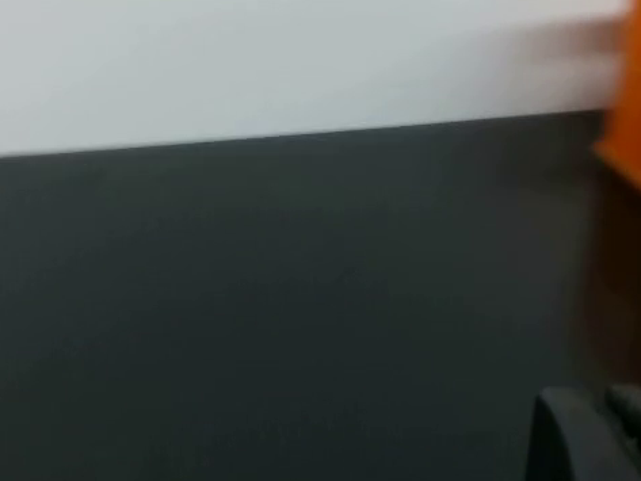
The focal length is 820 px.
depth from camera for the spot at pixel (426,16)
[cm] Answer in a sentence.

It's roughly 55.9cm from the lens.

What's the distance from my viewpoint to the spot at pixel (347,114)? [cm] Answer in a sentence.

It's 58.6cm away.

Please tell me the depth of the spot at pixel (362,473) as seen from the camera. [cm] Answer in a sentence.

I'd say 31.8cm.

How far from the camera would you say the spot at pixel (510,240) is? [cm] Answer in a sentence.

I'd estimate 46.1cm.

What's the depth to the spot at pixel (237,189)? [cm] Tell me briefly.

Somewhere near 51.5cm.

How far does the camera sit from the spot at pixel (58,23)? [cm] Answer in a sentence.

I'd estimate 51.8cm.

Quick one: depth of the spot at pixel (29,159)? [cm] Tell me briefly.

Approximately 55.3cm.

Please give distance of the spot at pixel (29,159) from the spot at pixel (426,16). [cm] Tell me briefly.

Approximately 28.7cm.

